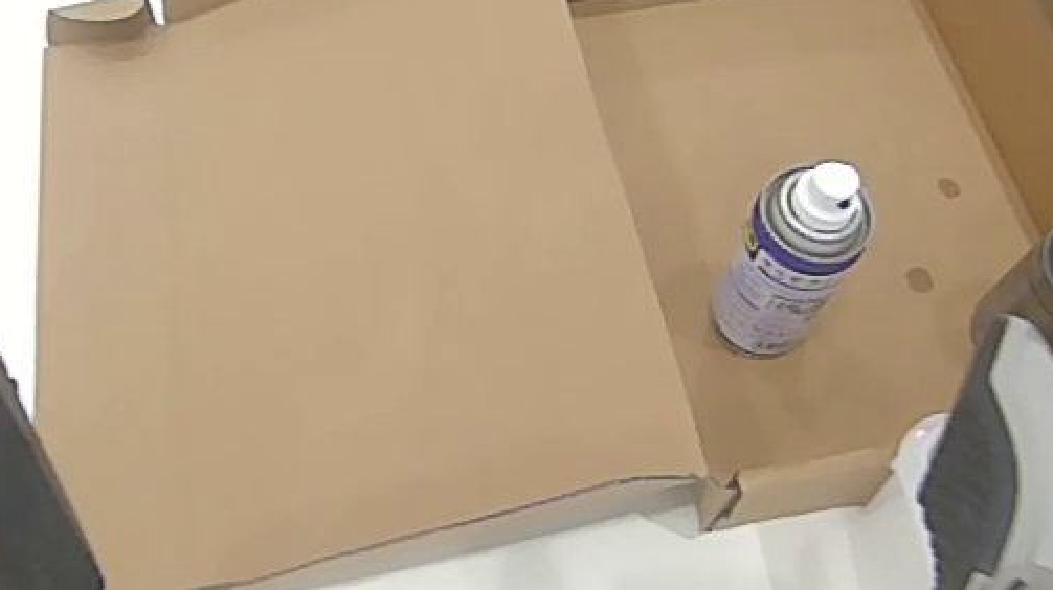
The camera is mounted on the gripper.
(1) How wide does the hand have to open to take the small spray can at (813, 222)?
Solution: 40 millimetres
(2) Depth reading at the small spray can at (813, 222)?
Solution: 366 millimetres
